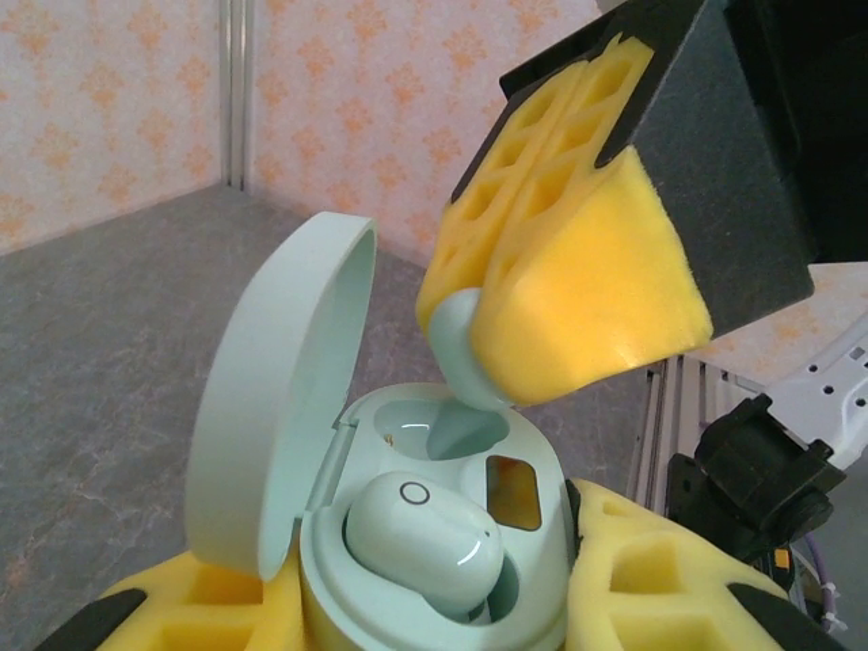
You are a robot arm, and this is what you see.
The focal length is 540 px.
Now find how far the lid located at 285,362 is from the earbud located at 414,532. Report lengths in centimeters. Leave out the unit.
3
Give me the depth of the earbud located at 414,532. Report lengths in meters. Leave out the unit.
0.07
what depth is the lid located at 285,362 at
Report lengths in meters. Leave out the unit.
0.05
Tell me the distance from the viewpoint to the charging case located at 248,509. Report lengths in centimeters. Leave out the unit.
6
